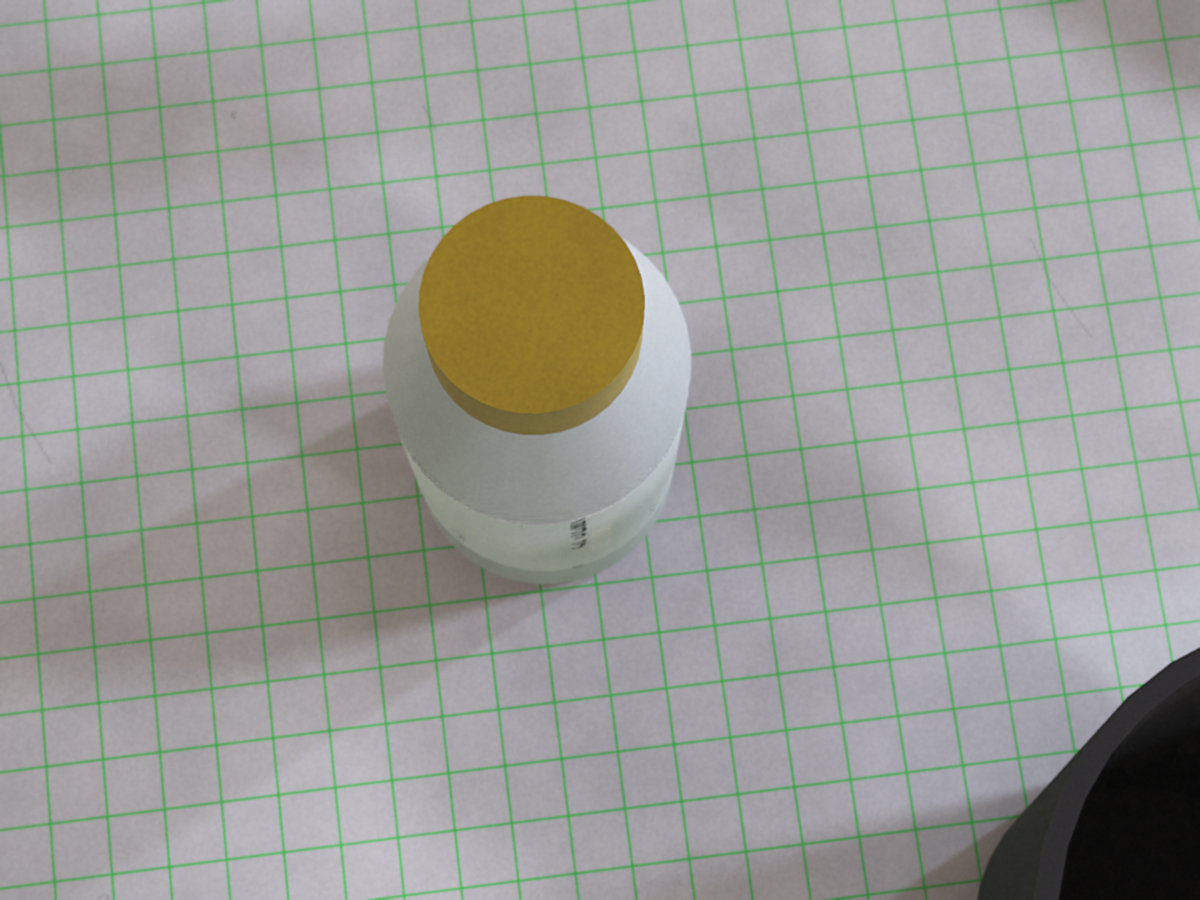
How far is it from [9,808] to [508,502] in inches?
4.65

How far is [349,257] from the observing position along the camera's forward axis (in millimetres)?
390

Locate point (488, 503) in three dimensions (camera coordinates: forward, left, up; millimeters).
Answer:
(311, 16, -8)

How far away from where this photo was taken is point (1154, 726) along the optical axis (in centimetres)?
30.5

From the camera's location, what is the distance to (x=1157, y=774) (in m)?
0.356

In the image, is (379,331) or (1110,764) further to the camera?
(379,331)

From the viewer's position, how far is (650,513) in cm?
35.9

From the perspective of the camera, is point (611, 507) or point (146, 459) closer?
point (611, 507)

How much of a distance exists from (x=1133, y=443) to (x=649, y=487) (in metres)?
0.101

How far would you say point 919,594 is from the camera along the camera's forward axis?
37.8cm

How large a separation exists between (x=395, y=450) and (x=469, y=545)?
0.031m

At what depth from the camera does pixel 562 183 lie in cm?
39.4

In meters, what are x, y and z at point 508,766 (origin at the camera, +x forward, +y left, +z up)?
(0.371, 0.016, -0.054)

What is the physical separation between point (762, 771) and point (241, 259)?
130 millimetres

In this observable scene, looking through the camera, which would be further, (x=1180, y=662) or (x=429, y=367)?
(x=429, y=367)

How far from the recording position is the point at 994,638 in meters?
0.376

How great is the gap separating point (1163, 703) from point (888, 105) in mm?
155

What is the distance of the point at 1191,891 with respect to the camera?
1.192 feet

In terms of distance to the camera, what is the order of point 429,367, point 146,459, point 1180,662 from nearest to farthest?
point 1180,662
point 429,367
point 146,459

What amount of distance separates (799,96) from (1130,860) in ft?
0.483

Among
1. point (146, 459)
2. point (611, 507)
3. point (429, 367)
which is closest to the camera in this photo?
point (429, 367)

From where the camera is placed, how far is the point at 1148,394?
386 millimetres

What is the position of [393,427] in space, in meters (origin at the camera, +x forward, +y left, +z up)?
(0.384, 0.037, 0.004)
